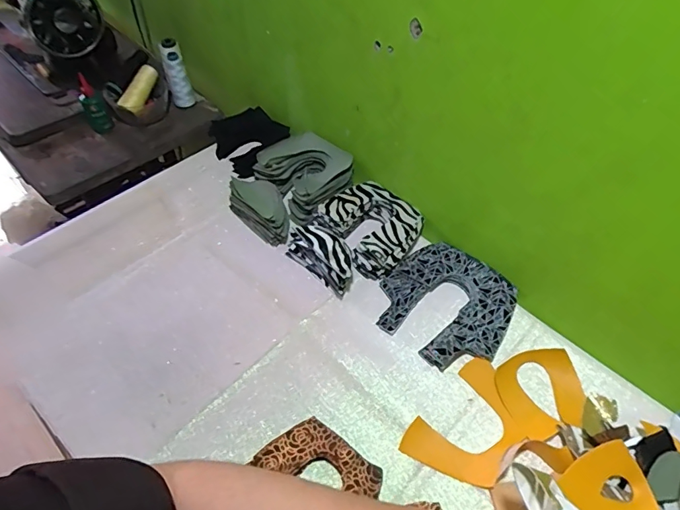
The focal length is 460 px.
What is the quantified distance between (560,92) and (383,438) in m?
0.476

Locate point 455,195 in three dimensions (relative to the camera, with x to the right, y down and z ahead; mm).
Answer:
(182, -94, 720)

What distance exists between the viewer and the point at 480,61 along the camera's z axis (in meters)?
0.562

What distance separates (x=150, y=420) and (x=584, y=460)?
0.544 metres

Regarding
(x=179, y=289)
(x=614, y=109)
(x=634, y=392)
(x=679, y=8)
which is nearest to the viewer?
(x=679, y=8)

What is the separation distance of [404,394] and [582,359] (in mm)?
271

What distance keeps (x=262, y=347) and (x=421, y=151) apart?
38.1 cm

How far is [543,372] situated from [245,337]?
0.437 m

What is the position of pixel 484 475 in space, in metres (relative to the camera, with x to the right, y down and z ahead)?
(0.182, 0.277, 0.574)

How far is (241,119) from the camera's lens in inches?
38.26

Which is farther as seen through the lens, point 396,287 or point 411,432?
point 396,287

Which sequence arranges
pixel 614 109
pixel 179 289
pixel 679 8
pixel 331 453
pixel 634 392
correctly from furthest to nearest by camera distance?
pixel 179 289
pixel 634 392
pixel 331 453
pixel 614 109
pixel 679 8

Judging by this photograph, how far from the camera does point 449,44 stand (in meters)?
0.573

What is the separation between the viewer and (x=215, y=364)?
0.672 metres

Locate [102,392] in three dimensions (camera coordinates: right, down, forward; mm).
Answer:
(-328, 189, 652)

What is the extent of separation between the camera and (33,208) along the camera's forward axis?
5.494ft

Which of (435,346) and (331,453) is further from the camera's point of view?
(435,346)

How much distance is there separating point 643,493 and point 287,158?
72.5 centimetres

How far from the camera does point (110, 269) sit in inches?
30.32

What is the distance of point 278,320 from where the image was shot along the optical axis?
71.8 cm

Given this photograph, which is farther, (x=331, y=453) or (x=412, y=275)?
(x=412, y=275)

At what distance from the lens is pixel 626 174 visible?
0.505 m

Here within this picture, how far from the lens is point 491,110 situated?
23.30 inches
